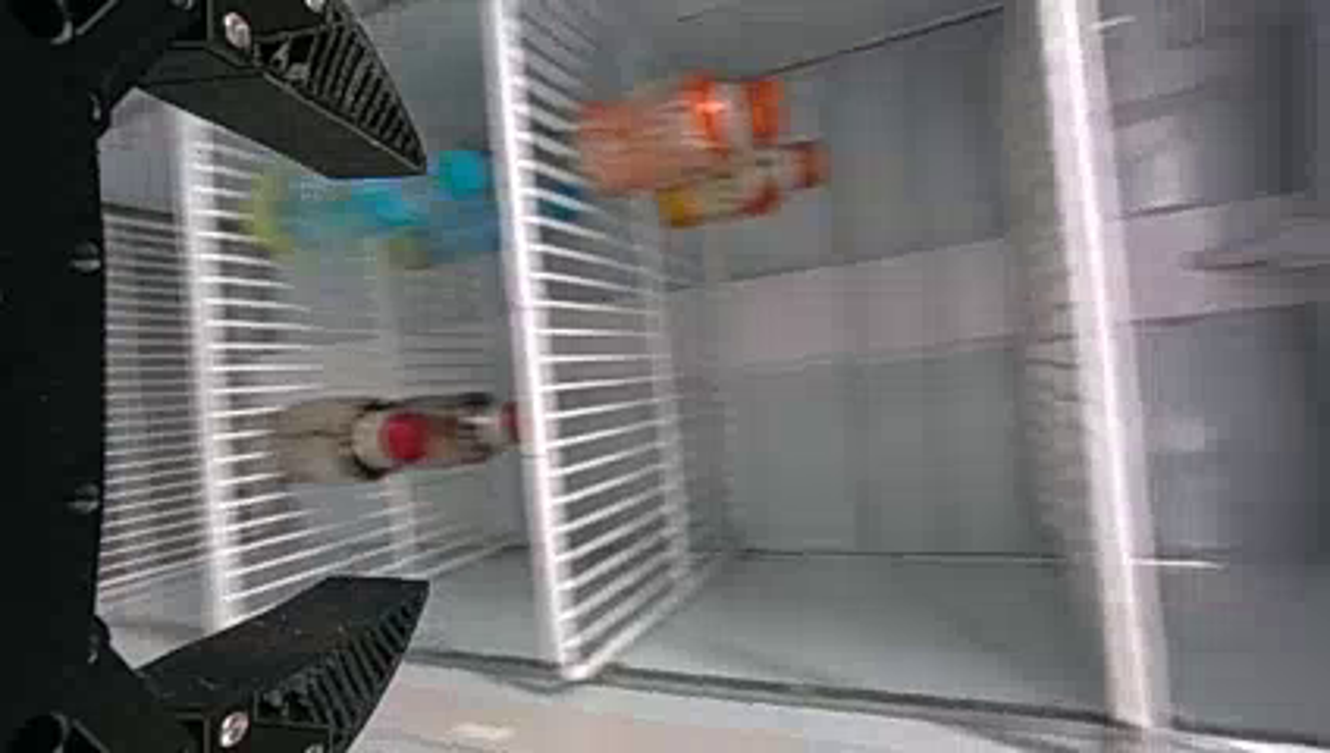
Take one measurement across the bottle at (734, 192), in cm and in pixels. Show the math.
True span ≈ 13.7 cm
Edges: (662, 221), (823, 157)
Span in pixels = √((823 - 662)² + (221 - 157)²) = 173 px
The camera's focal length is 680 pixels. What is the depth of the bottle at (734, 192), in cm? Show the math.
Distance = focal length × true span / span in pixels = 680 × 13.7 / 173 = 53.8 cm
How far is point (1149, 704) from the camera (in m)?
0.272
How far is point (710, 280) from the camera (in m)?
0.700
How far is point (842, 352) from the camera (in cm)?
64.8
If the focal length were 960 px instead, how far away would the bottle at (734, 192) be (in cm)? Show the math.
Distance = focal length × true span / span in pixels = 960 × 13.7 / 173 = 76.0 cm
